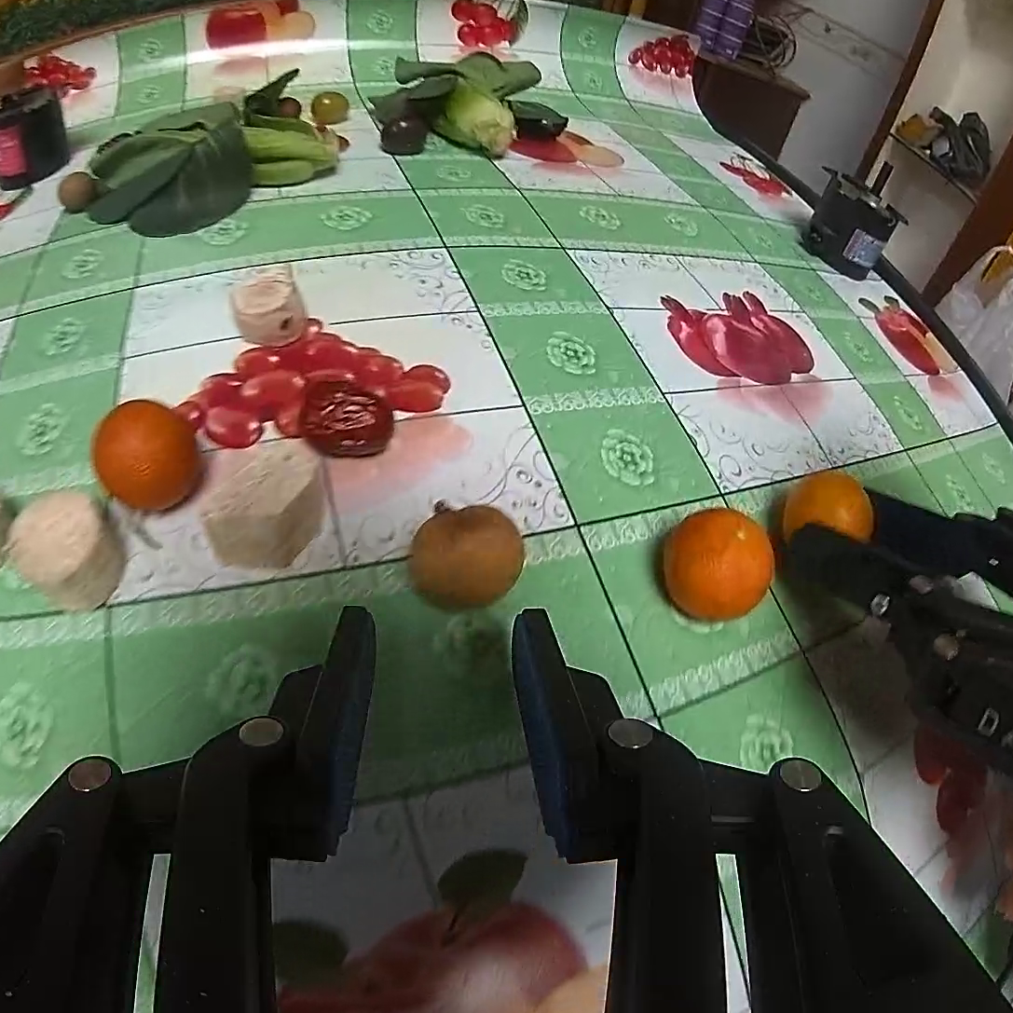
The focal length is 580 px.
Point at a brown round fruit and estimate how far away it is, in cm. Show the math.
Position in the image: (465, 560)
Endpoints: (409, 554), (524, 560)
Size in pixels = √((524 - 409)² + (560 - 554)²) = 115 px
Actual size ≈ 2.8 cm
Distance = focal length × actual size / size in pixels = 580 × 2.8 / 115 = 14.1 cm
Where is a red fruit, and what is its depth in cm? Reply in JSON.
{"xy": [226, 426], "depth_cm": 17.0}
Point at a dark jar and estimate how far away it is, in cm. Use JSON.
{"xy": [20, 119], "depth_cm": 22.5}
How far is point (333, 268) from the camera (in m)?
0.22
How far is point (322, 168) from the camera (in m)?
0.26
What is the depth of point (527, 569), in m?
0.16
